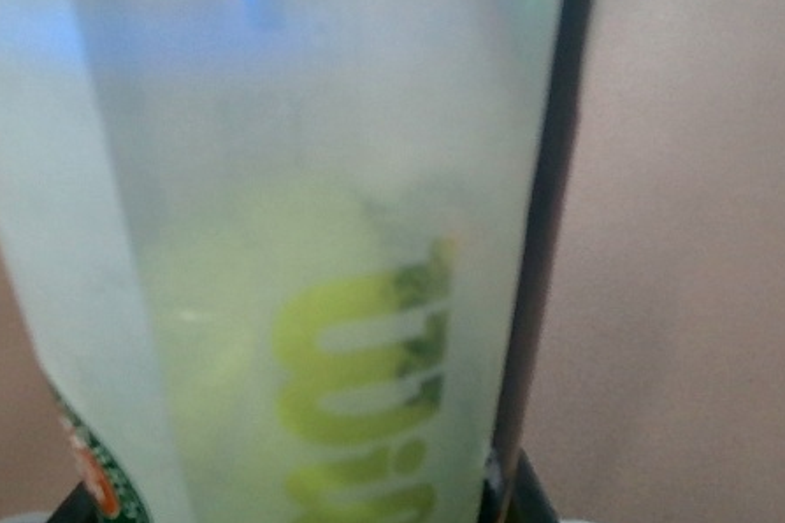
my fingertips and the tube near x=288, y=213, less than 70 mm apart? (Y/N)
N
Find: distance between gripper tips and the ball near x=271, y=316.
roughly 10.5 cm
